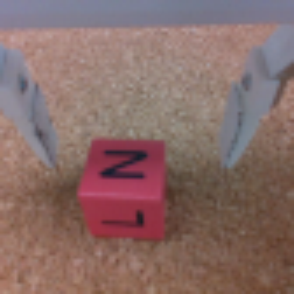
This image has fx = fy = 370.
Query: Planning a pinch grasp: is the pink block narrower than the 20 mm finger gap?
Result: no
Query: How far does the pink block lie from the point of view of this shot (millimeters)?
Result: approx. 143 mm
Query: The cork tabletop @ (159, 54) is how far from the pink block @ (124, 190) (millimeters)?
Result: approx. 153 mm
